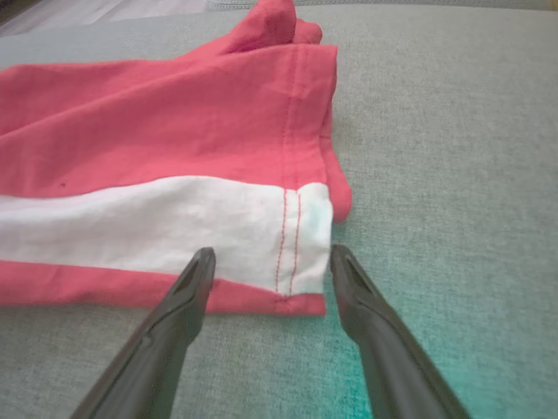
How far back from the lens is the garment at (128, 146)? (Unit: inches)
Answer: 5.1 inches.
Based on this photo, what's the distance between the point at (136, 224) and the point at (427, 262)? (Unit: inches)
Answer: 4.5 inches.
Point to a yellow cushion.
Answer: Not found.
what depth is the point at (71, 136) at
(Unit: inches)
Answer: 4.8 inches.
